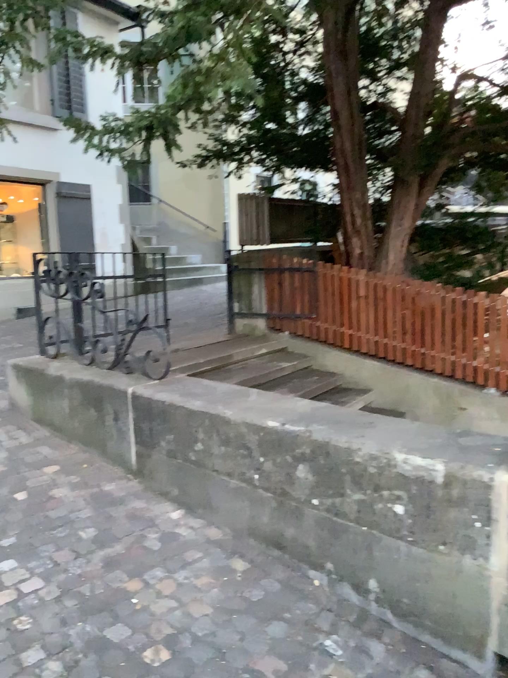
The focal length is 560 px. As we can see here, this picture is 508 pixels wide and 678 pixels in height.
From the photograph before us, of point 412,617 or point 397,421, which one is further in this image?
point 397,421

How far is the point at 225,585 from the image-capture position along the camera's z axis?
93.8 inches

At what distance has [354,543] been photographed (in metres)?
2.29

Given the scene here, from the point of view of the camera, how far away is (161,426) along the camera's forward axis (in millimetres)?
3123

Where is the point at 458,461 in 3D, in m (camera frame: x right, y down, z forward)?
(0.73, 0.46, 2.02)

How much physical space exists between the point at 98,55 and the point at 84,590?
248 cm

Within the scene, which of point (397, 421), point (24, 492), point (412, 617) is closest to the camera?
point (412, 617)

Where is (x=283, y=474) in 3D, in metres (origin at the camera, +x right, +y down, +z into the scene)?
(0.14, 0.64, 2.53)

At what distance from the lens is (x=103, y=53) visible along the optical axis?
9.18 ft

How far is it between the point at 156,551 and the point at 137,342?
1.37 meters

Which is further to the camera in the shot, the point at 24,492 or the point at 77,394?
the point at 77,394

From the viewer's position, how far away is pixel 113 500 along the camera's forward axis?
305cm

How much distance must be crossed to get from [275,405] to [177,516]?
0.79 meters

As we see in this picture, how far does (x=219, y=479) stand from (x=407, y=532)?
1.03 metres

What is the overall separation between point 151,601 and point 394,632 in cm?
96

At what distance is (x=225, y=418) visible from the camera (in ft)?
8.97

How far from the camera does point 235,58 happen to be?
6.02 ft

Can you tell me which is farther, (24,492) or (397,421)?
(24,492)

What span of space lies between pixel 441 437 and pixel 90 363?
8.12ft

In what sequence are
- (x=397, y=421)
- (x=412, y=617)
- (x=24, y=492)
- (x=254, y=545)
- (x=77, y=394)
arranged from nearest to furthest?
1. (x=412, y=617)
2. (x=397, y=421)
3. (x=254, y=545)
4. (x=24, y=492)
5. (x=77, y=394)

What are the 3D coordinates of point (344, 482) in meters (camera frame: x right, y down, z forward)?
(0.37, 0.61, 2.30)

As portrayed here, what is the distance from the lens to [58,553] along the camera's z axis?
8.38 ft

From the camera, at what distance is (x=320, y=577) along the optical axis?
242 centimetres
